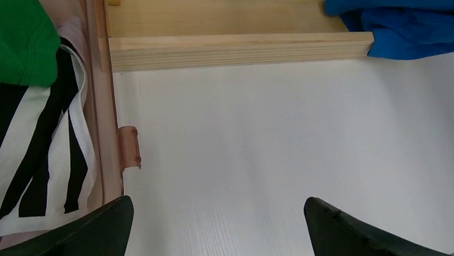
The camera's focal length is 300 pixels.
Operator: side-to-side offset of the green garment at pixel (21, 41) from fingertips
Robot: I'd say 0.170 meters to the left.
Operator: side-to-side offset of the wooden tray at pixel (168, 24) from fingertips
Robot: I'd say 0.079 meters to the left.
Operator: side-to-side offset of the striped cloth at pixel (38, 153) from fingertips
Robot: I'd say 0.168 meters to the left.
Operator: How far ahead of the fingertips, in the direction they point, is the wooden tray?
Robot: 0.333 meters.
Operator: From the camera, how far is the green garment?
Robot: 0.245 meters.
